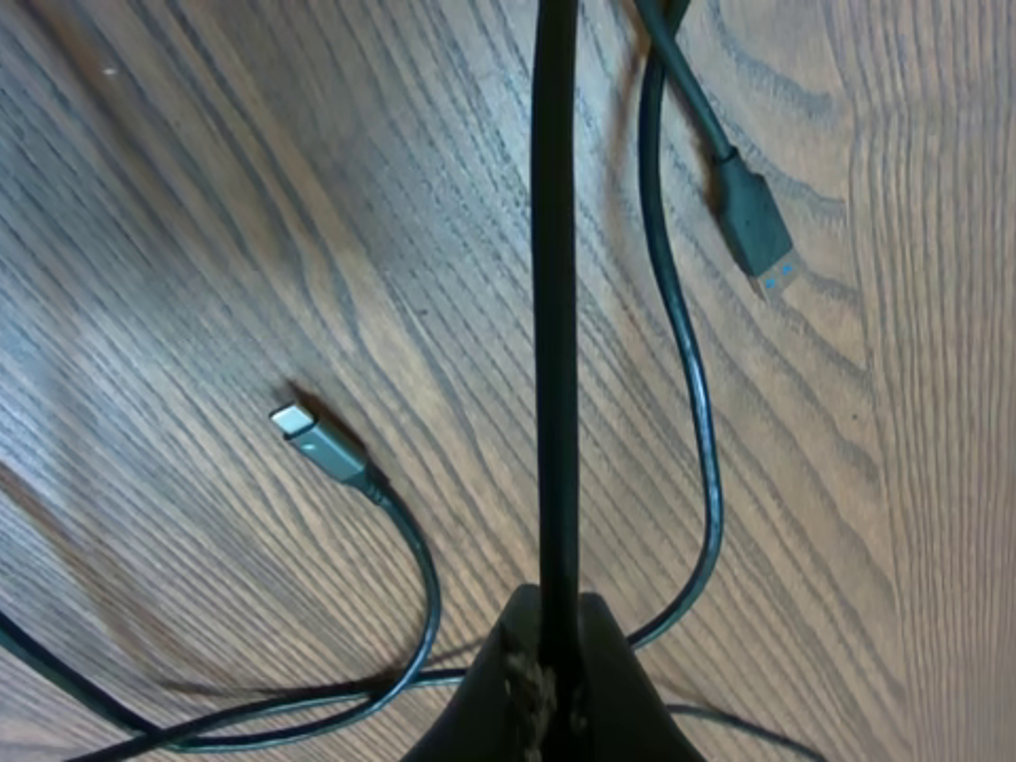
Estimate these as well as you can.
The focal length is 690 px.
The small plug at (752, 225) has a width of 1.6 centimetres.
